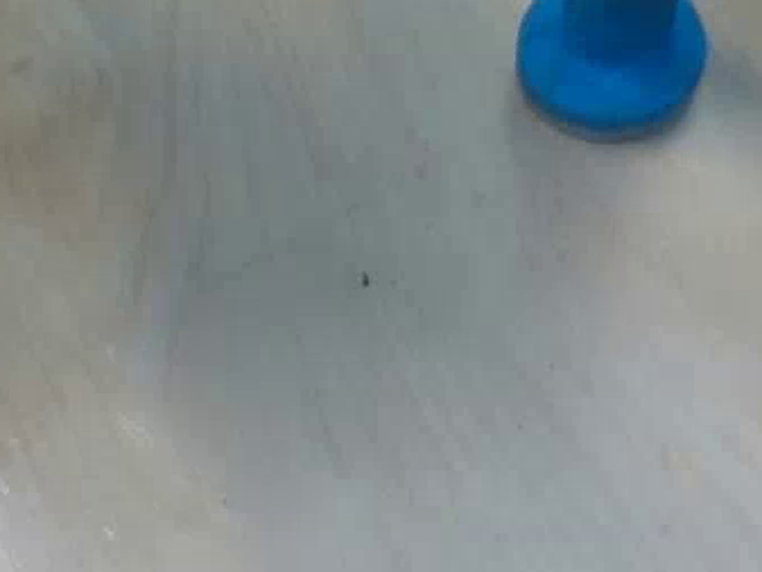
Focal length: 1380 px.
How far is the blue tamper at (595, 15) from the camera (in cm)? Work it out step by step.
True size ≈ 4.6 cm
Endpoints: (523, 15), (697, 15)
Apparent size = 697 - 523 = 174 px
Depth = focal length * true size / apparent size = 1380 * 4.6 / 174 = 36.5 cm
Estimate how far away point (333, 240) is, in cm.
37.6
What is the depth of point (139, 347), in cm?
36.8
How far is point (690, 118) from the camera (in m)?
0.38
